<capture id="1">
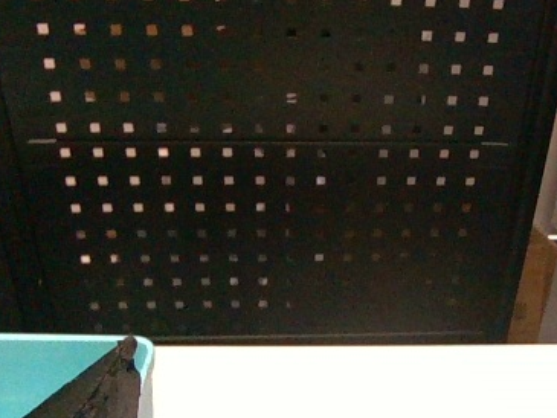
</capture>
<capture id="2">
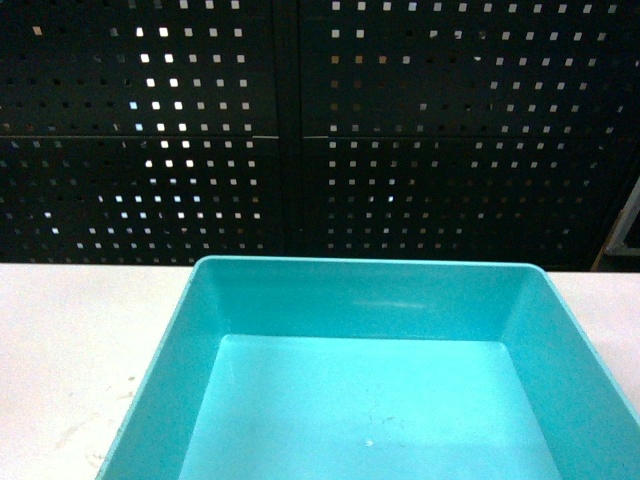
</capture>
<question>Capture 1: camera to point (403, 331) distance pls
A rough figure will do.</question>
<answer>87 cm</answer>
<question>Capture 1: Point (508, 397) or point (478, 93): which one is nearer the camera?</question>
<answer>point (508, 397)</answer>
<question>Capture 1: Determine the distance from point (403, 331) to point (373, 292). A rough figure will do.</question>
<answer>9 cm</answer>
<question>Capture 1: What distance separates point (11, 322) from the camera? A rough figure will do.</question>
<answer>86 cm</answer>
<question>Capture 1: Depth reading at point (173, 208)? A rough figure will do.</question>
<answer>78 cm</answer>
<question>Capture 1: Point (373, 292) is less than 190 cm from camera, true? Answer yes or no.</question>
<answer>yes</answer>
